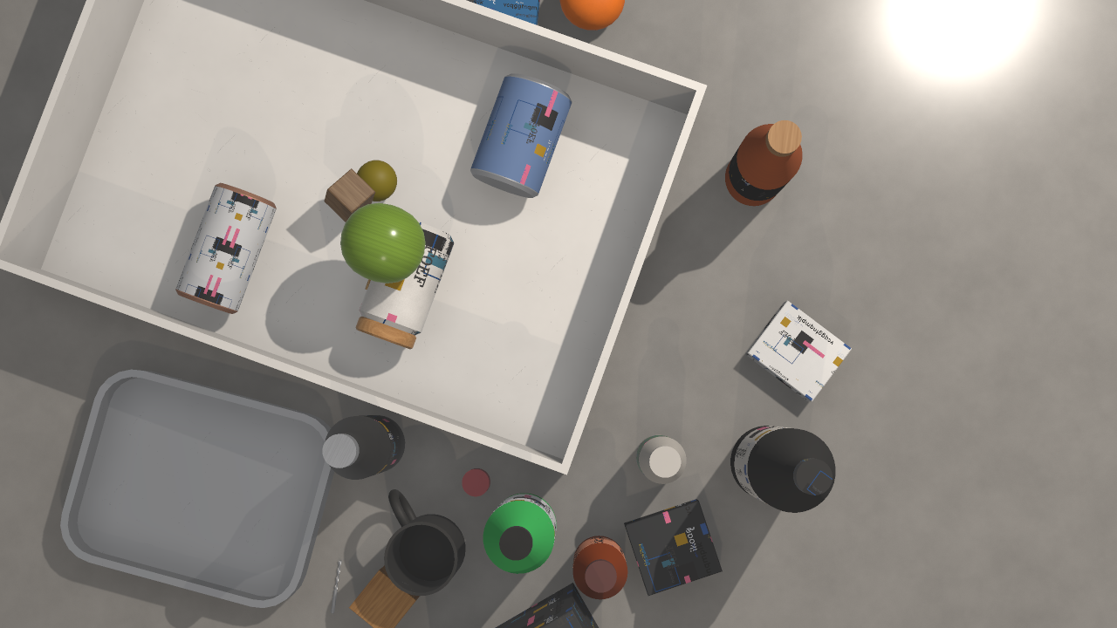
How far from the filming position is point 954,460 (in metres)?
1.484

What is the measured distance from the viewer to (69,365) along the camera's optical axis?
1505 millimetres

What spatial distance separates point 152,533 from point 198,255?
0.970 ft

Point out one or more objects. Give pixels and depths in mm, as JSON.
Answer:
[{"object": "bottle", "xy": [363, 446], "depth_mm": 1305}]

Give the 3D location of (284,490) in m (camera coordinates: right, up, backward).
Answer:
(-0.285, -0.183, -1.490)

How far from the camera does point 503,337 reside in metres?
1.497

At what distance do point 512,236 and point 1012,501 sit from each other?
58.5cm

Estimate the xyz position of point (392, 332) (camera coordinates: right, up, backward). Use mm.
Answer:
(-166, -19, -1436)

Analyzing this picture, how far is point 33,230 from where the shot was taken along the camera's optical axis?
1.456 meters

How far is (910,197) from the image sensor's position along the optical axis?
1.502 meters

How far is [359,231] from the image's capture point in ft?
4.476

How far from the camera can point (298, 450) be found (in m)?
1.492

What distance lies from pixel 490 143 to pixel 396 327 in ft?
0.681

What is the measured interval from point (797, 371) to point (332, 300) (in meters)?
0.486

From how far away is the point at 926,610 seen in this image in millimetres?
1475
